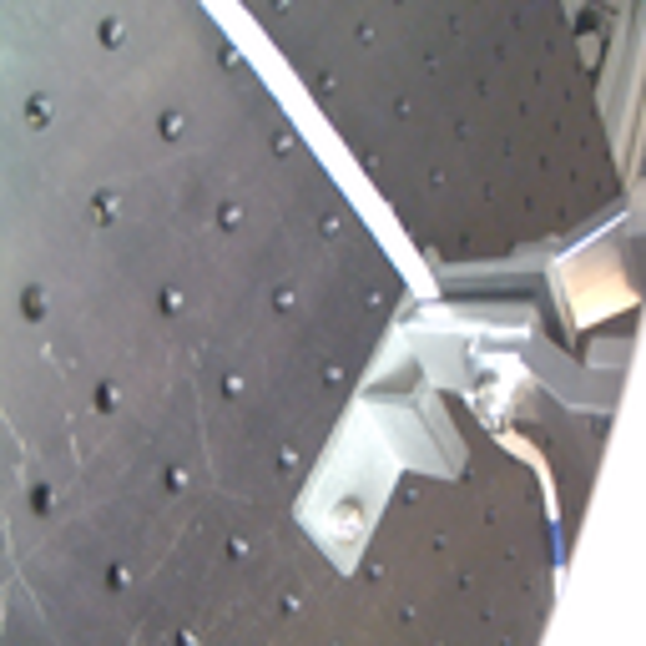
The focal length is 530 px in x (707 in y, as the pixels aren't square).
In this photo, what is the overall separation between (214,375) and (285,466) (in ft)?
0.105

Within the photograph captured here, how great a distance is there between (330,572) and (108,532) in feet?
0.241

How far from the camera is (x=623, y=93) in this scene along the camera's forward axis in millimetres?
383

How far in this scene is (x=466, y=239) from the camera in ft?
0.681

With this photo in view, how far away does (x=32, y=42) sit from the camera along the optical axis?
11.0cm

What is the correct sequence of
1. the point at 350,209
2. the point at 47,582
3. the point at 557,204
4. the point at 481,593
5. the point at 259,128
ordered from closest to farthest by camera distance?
the point at 47,582 < the point at 259,128 < the point at 350,209 < the point at 481,593 < the point at 557,204

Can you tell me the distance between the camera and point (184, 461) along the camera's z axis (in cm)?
13.4

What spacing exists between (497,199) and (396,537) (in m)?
0.116

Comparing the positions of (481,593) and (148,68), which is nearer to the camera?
(148,68)

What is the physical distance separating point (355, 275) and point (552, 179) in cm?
14.4

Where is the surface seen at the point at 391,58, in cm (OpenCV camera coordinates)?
(2.6, -7.2, 18.2)

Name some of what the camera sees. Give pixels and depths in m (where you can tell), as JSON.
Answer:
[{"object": "cable", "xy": [335, 153]}, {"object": "clip", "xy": [381, 456], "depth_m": 0.173}]

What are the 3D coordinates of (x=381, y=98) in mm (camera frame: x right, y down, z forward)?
(22, -59, 178)

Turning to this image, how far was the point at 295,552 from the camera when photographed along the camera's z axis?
0.155 metres

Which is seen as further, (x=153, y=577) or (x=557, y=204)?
(x=557, y=204)

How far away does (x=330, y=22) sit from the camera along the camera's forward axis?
0.541 feet

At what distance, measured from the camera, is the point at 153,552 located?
12.8cm

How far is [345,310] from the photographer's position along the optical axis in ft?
0.550
